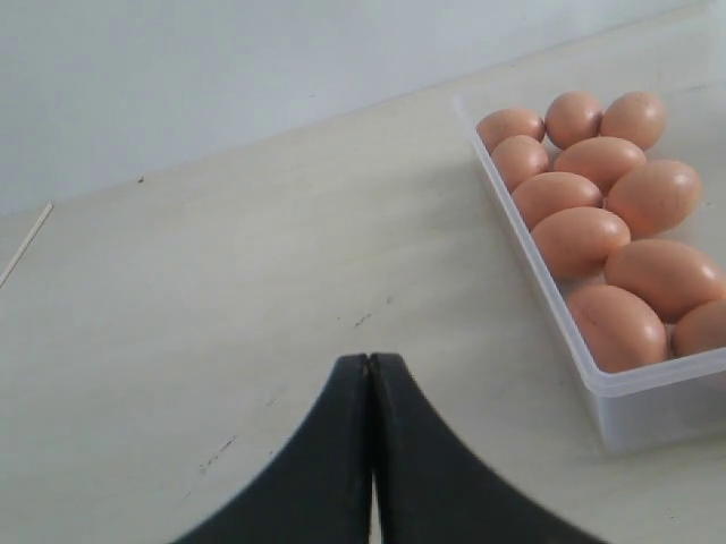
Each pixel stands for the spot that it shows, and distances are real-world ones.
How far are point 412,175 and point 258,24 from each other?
24.8cm

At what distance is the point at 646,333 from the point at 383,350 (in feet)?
0.495

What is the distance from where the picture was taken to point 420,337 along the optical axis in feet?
1.134

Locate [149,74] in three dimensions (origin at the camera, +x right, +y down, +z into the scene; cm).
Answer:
(-22.9, -18.7, 61.0)

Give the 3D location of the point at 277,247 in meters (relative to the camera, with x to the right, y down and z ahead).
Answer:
(-0.070, 0.001, 0.469)

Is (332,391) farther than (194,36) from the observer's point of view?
No

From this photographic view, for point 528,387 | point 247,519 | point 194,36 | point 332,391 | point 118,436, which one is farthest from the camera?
point 194,36

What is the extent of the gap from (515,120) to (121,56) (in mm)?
422

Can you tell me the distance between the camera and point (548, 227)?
1.079 feet

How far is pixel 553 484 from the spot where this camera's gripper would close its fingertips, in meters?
0.176

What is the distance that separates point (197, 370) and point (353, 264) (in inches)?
5.23

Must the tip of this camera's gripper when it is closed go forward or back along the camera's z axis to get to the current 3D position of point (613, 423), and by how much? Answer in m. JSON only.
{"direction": "forward", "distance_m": 0.127}

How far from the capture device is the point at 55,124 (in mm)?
629

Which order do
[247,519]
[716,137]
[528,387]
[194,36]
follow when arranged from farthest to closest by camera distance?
[194,36]
[716,137]
[528,387]
[247,519]

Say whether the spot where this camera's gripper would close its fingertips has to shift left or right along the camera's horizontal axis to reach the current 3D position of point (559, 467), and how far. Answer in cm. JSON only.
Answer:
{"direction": "right", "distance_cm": 9.0}

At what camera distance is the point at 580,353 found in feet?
0.724

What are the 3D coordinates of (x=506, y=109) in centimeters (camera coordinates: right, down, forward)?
(11.4, -10.8, 44.1)

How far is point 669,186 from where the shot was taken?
33.0 cm

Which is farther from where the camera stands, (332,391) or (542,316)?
(542,316)

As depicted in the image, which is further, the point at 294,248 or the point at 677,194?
the point at 294,248

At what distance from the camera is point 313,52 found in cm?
61.7

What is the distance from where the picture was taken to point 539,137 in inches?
16.89

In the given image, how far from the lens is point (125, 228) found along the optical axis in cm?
57.4

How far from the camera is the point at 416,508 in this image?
0.212ft

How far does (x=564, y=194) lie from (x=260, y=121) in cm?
40.7

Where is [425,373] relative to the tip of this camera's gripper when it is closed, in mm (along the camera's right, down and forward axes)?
(36, 41, 202)

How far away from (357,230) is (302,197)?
0.095 m
